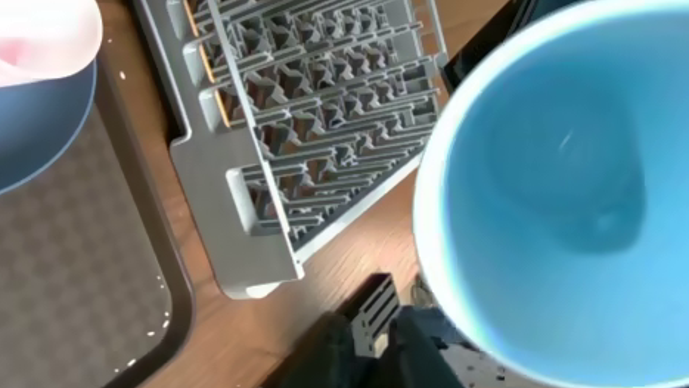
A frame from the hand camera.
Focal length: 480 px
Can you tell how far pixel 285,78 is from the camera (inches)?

I'd say 22.5 in.

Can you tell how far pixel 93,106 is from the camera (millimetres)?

388 mm from the camera.

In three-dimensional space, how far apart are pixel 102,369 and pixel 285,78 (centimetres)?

It comes to 35.2 cm.

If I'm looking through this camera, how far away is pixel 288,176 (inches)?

Close to 21.8 in.

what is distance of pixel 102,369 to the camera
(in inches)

Approximately 14.9 in.

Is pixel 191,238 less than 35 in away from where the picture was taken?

Yes

